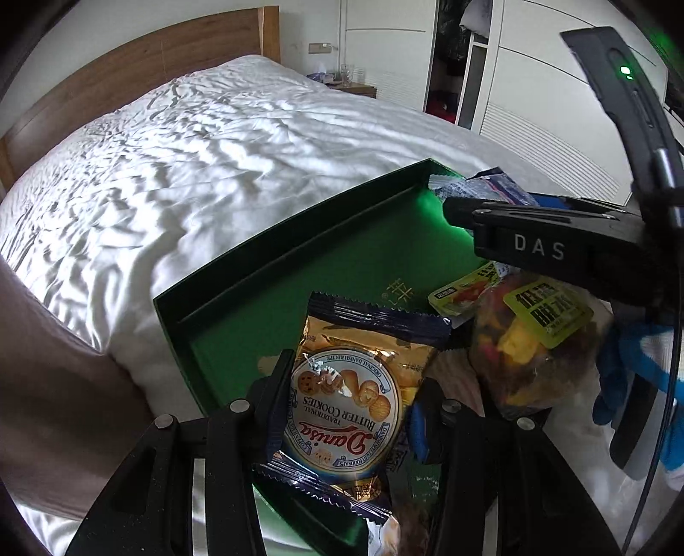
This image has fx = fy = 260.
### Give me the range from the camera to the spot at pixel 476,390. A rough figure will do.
~12 centimetres

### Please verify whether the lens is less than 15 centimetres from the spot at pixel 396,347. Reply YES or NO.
YES

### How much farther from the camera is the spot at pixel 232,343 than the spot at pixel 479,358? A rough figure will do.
~3 centimetres

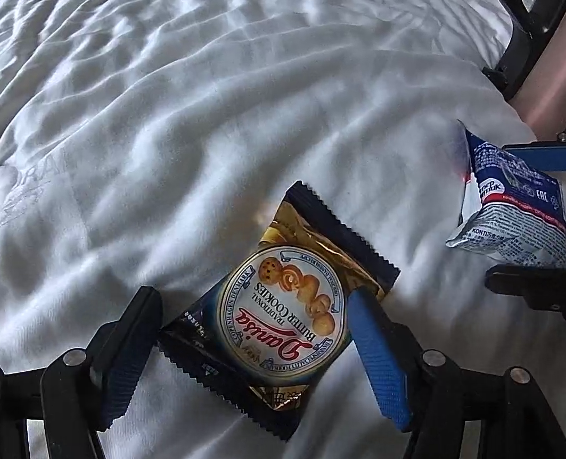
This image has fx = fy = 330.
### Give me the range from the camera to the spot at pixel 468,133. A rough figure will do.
~16 centimetres

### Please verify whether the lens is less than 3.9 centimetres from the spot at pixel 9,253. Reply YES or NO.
NO

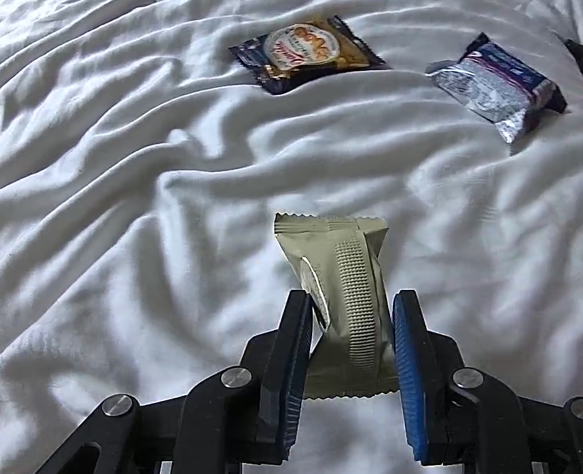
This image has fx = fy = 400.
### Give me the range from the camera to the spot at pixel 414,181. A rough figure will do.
~21 centimetres

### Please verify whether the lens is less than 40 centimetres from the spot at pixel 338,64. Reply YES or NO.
YES

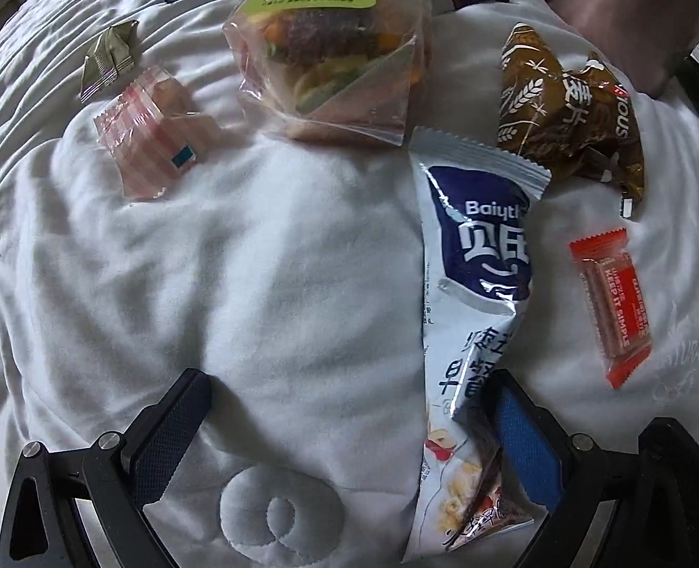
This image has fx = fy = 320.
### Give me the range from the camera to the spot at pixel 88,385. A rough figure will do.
~10 centimetres

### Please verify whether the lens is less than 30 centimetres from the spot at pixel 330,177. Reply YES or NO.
YES

